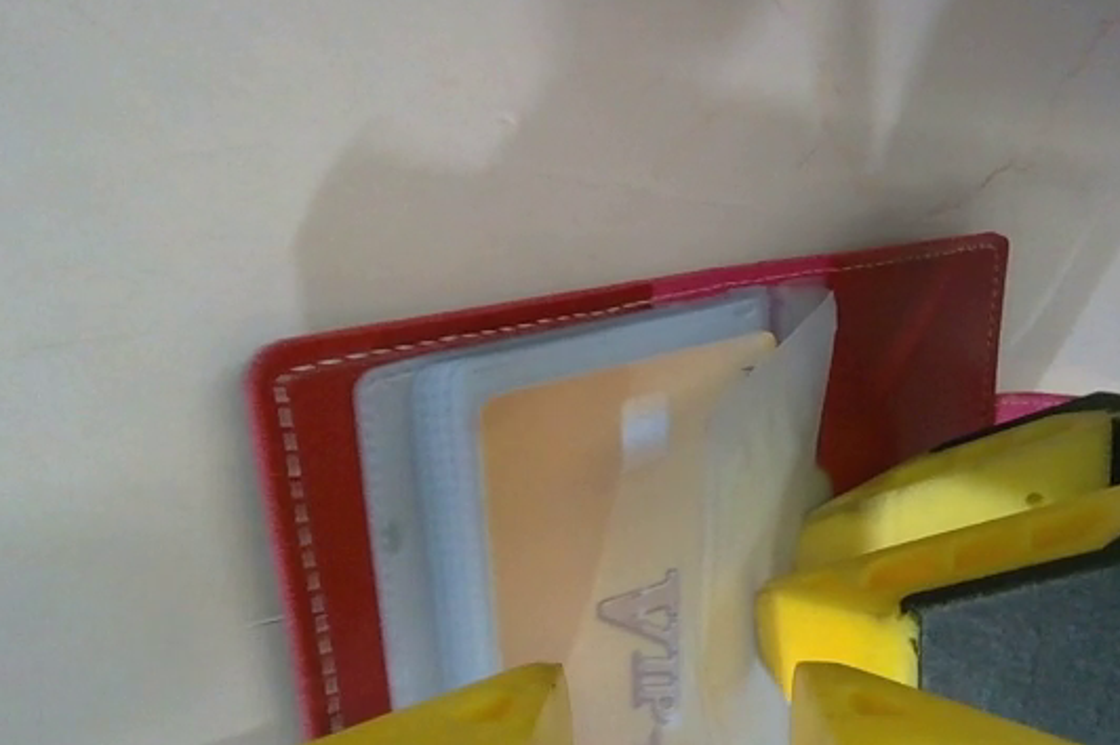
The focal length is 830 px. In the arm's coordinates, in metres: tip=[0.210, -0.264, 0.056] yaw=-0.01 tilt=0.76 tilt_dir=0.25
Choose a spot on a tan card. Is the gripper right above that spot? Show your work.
Tan card: at (592, 588)
Spot straight below the gripper: (541, 611)
Offset right in the picture ≈ 0.008 m
Offset up in the picture ≈ 0.000 m
Picture right, in the arm's axes = (cos(yaw), sin(yaw)) = (cos(-0.01), sin(-0.01)) = (1.000, -0.010)
Picture up, in the arm's axes = (-sin(yaw), cos(yaw)) = (0.010, 1.000)
Move = offset right · picture right + offset up · picture up = 0.008 · (1.000, -0.010) + 0.000 · (0.010, 1.000) = (0.008, 0.000) m
New position = tip + move = (0.210, -0.264) + (0.008, 0.000) = (0.218, -0.264) m
Length of the move = √(0.008² + 0.000²) = 0.008 m
Lined up (within 0.02 m)? 0.008 < 0.02, so yes
